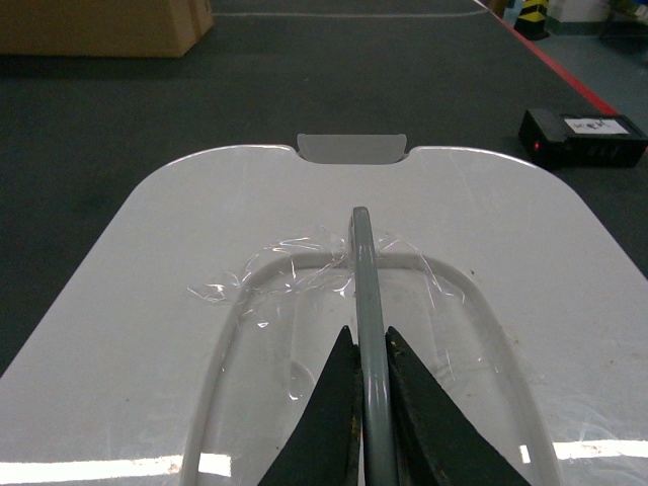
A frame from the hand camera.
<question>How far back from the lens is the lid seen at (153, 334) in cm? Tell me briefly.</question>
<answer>13.6 cm.</answer>
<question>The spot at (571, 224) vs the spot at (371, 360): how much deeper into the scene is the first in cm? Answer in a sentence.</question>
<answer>The spot at (571, 224) sits 9.8 cm further back.</answer>
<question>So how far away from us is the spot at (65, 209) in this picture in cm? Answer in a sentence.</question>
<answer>Its depth is about 47.4 cm.</answer>
